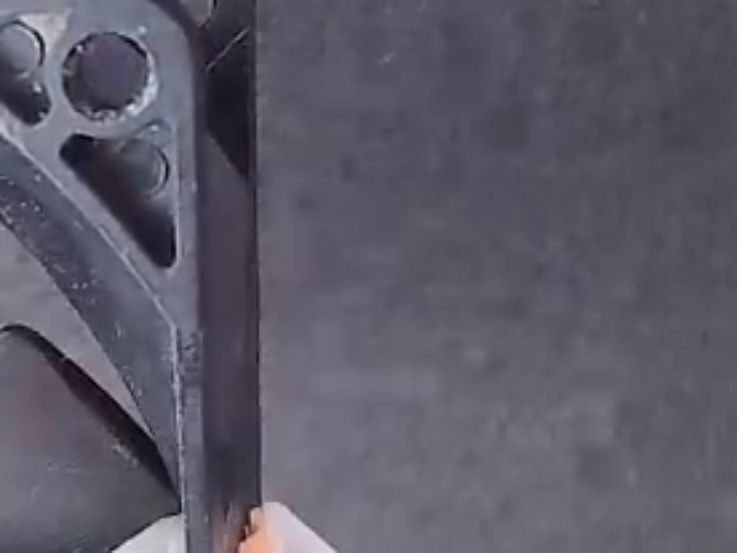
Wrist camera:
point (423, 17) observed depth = 175 millimetres
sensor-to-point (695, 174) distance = 178 millimetres
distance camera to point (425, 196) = 183 millimetres
